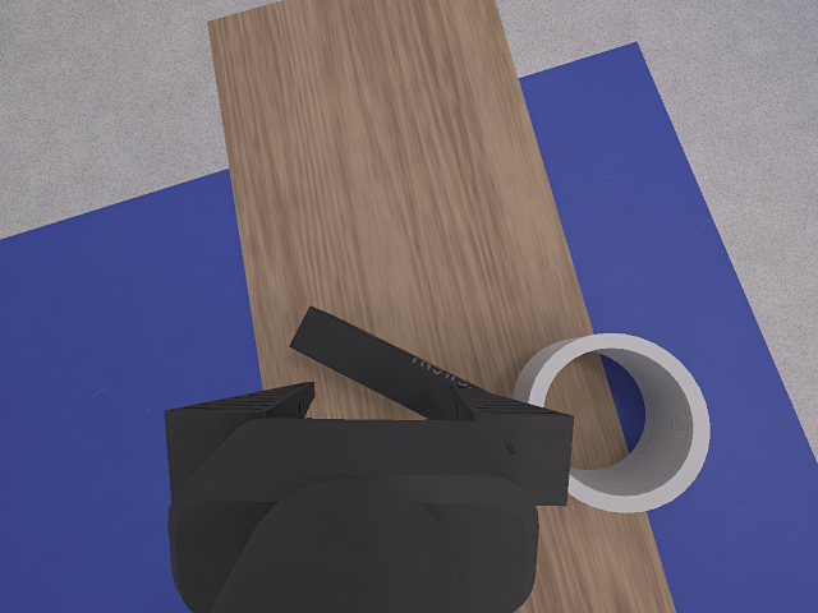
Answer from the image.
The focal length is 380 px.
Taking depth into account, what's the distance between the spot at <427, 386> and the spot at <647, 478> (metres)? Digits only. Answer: 0.130
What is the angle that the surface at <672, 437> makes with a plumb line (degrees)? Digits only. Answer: 0
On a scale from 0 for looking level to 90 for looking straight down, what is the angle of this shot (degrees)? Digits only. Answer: 80
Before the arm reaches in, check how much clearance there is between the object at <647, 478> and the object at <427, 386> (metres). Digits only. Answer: 0.014
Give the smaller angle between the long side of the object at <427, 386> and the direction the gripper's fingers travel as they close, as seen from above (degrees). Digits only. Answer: 25
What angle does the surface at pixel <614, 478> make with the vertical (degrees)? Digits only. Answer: 0
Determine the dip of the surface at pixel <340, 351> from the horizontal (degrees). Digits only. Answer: 0
